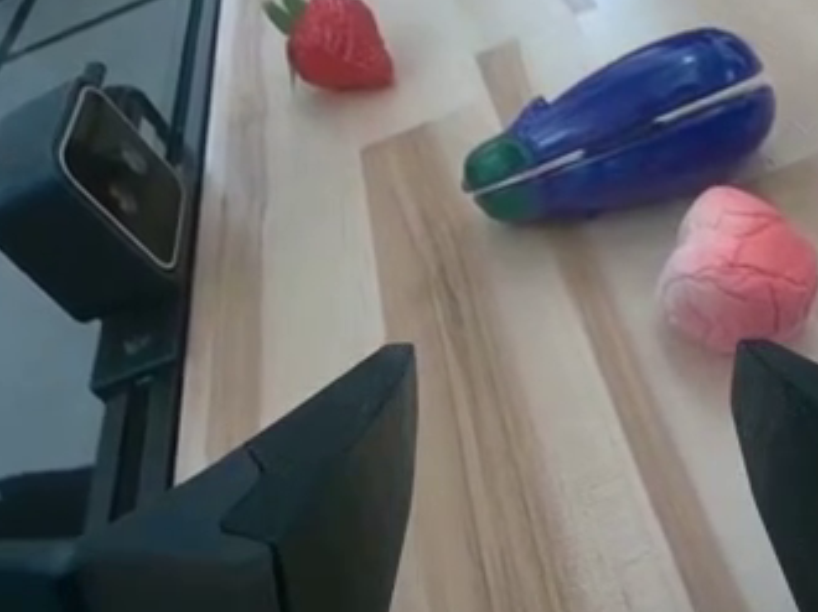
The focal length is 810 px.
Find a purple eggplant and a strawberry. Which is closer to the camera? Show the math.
Purple eggplant: at (623, 125), depth ~ 17.8 cm
Strawberry: at (338, 38), depth ~ 25.9 cm
Compare the depths: 17.8 < 25.9
Closer to the camera: purple eggplant
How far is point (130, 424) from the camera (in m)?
0.19
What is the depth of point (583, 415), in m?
0.16
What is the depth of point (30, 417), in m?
1.42
